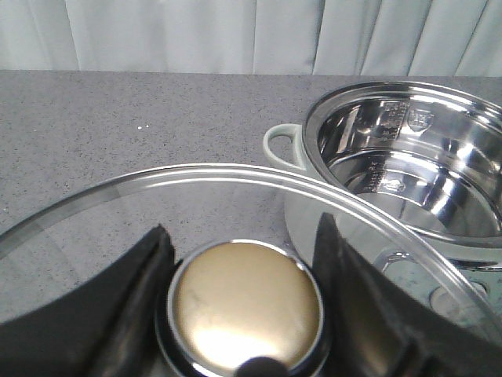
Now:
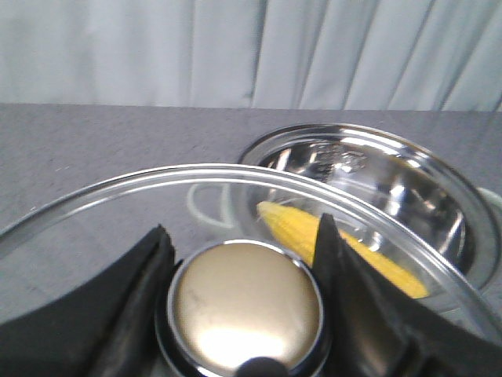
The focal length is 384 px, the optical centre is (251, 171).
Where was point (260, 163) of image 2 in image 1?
[329, 118]
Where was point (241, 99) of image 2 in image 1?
[303, 65]
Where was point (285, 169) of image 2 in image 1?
[352, 128]
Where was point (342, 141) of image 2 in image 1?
[411, 99]
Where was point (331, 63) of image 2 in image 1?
[396, 27]
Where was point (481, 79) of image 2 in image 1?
out of view
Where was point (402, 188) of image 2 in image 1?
[471, 146]
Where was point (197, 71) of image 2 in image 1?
[261, 37]
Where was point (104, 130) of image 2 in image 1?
[175, 95]
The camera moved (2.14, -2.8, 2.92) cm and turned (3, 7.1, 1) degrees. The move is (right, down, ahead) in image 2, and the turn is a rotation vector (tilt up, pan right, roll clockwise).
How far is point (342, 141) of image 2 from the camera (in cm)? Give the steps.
In image 1: (411, 99)
Lens distortion: small
Corrected for the turn = (411, 99) rotated by (-3, -7.1, -1) degrees = (356, 120)
Parallax in y = 120 − 141 = -21 px
Pixels from centre = 120 − 171 = -51 px
Depth = (focal length × move down − pixels from centre × move ahead) ÷ parallax = (384 × (-2.8) − (-51) × 2.92) ÷ (-21) = (-1075.2 − (-148.92)) ÷ (-21) = -926.28 ÷ (-21) = 44.1 cm
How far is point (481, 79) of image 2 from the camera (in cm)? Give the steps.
In image 1: out of view, so can't triangulate
Depth ≈ 77.6 cm
